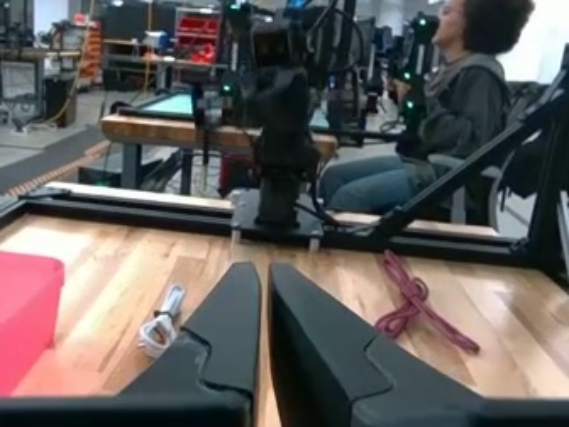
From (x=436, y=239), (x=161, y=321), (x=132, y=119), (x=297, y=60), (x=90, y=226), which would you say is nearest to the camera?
(x=161, y=321)

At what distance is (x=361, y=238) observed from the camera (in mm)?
751

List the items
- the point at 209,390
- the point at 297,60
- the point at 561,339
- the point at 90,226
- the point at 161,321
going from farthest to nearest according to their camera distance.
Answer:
1. the point at 90,226
2. the point at 297,60
3. the point at 561,339
4. the point at 161,321
5. the point at 209,390

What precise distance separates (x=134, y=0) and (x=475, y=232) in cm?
435.1

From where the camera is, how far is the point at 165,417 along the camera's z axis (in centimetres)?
3.7

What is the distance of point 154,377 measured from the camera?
0.064m

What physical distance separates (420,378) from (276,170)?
66.4 cm

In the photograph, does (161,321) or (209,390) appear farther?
(161,321)

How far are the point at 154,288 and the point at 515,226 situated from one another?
2.874ft

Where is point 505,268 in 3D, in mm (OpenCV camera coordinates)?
(287, 72, 755)

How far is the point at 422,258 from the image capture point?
2.476 feet

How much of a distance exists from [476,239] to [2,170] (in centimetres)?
361.7

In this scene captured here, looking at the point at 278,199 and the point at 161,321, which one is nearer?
the point at 161,321

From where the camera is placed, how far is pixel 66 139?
4.550 metres

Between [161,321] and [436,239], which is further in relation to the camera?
[436,239]

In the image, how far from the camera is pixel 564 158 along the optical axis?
0.727 meters

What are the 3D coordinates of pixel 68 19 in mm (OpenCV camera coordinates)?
(-1907, -1713, 4607)

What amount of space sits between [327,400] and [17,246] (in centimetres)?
65.3

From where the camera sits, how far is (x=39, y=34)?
4.647m

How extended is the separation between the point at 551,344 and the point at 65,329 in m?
0.462

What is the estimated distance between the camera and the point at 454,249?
761 mm

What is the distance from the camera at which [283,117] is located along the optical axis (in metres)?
0.654

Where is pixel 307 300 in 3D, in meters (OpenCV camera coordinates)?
(0.003, 0.014, 0.090)
